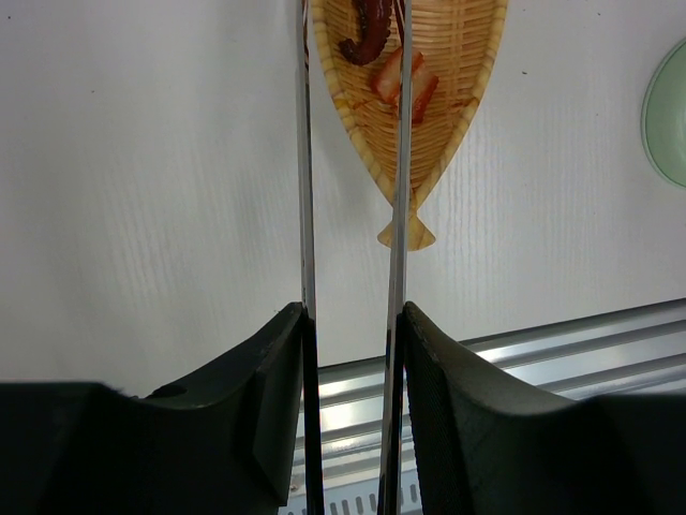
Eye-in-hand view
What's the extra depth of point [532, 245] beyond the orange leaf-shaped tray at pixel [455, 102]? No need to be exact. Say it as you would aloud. Fifty-eight millimetres.
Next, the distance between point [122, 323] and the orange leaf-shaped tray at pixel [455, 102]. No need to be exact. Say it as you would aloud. Two hundred forty-nine millimetres.
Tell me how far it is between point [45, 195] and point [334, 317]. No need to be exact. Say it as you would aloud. One hundred ninety-four millimetres.
